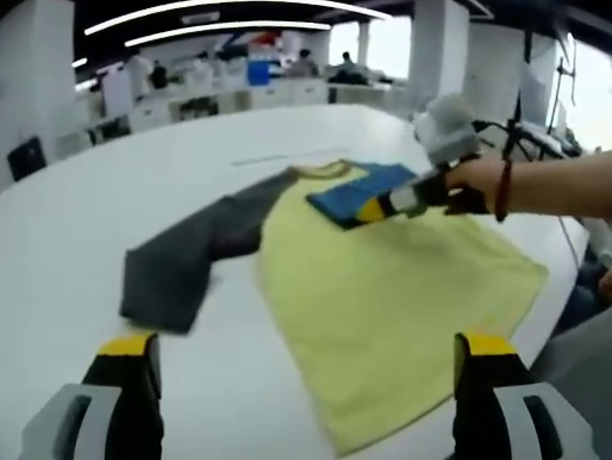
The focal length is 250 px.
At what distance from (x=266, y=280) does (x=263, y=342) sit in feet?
0.244

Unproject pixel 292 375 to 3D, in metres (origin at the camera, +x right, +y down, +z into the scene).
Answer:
(-0.011, 0.119, 0.181)

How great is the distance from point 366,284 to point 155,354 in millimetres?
217

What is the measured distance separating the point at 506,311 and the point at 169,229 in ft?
1.486

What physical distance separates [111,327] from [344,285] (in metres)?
0.263

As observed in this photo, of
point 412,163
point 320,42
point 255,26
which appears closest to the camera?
point 412,163

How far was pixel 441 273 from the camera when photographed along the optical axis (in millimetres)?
267

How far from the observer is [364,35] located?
14.301ft

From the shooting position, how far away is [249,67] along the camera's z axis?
2.033 metres

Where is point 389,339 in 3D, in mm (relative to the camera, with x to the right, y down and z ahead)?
(76, 98, 205)

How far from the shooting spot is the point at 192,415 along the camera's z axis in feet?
0.474

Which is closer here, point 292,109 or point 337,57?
point 292,109

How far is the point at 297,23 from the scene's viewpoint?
179.27 inches

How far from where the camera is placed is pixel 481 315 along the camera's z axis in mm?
215

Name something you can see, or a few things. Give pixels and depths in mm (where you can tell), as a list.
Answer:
- long-sleeved shirt (404,296): 244 mm
- large white table (57,284)

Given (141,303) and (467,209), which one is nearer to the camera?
(141,303)

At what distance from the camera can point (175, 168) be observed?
53.1 centimetres

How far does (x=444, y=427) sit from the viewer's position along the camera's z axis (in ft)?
0.430
